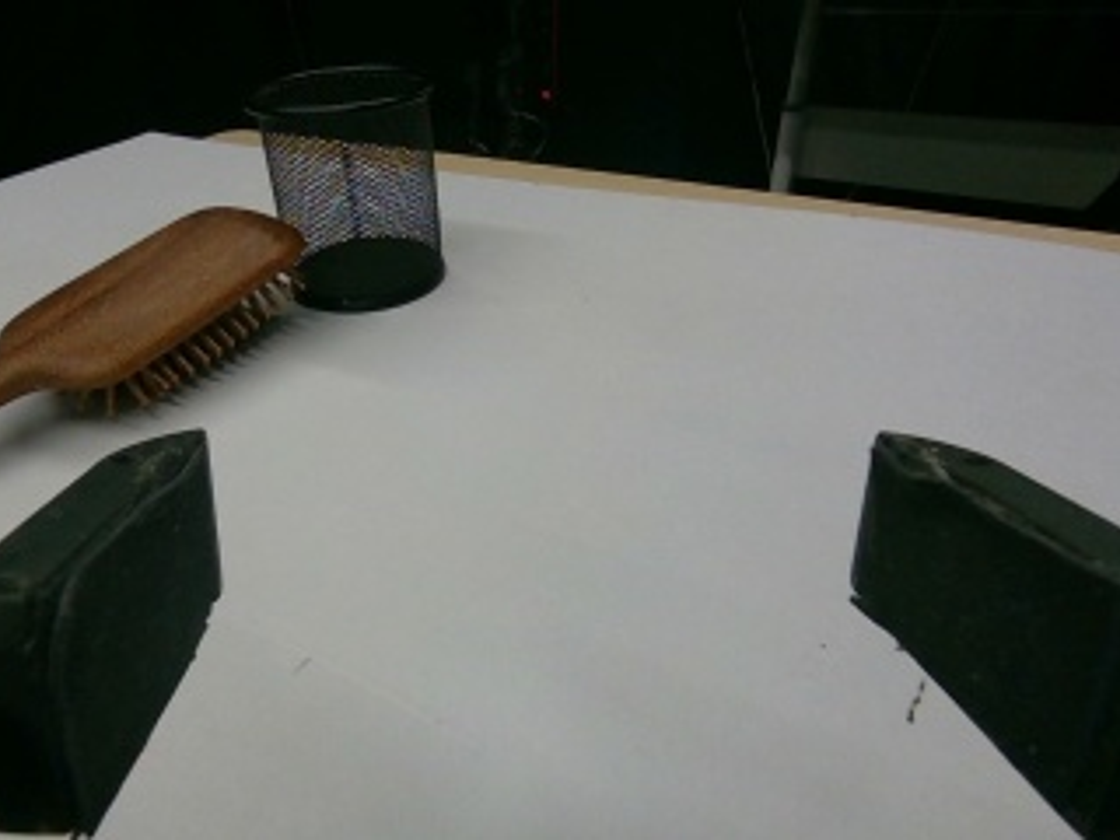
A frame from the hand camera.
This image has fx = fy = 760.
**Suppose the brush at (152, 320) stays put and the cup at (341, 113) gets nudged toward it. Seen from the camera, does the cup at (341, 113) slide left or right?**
left

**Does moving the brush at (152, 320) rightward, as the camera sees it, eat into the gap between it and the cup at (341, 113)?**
yes

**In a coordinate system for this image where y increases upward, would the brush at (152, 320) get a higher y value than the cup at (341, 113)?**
no

